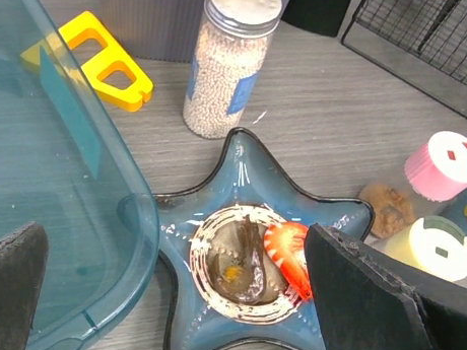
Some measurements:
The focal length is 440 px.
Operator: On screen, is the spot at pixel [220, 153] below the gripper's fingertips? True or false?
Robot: False.
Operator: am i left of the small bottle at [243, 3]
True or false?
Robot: True.
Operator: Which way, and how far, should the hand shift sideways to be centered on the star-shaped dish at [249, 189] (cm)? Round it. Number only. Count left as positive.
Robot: -6
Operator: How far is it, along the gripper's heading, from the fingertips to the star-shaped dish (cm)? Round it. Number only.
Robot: 17
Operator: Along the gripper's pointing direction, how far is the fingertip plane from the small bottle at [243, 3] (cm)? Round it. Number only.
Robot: 22
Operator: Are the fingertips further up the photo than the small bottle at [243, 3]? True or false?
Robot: False.
